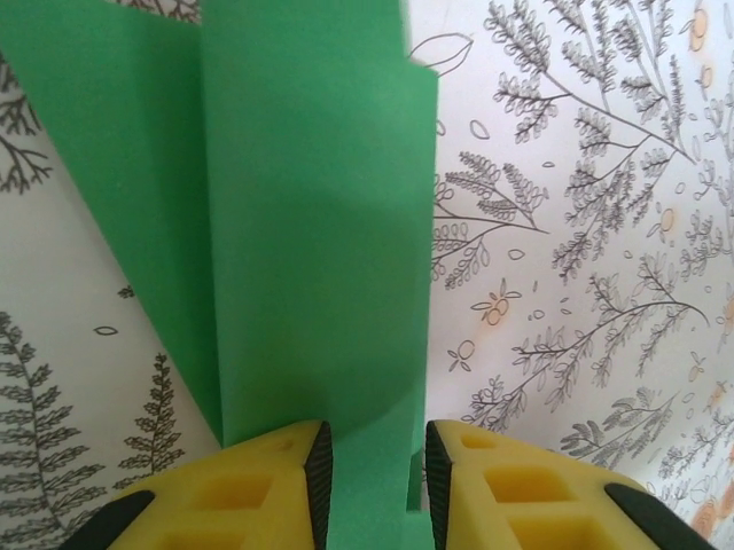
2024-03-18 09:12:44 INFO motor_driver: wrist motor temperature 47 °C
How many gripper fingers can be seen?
There are two gripper fingers.

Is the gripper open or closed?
Open

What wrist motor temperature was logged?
47 °C

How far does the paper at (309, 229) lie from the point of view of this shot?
0.081 m.

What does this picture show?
Yellow gripper fingers with black tips are over green, paper-like material lying on a white surface printed with leafy branches and small orange fruits.

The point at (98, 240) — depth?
0.072 m.

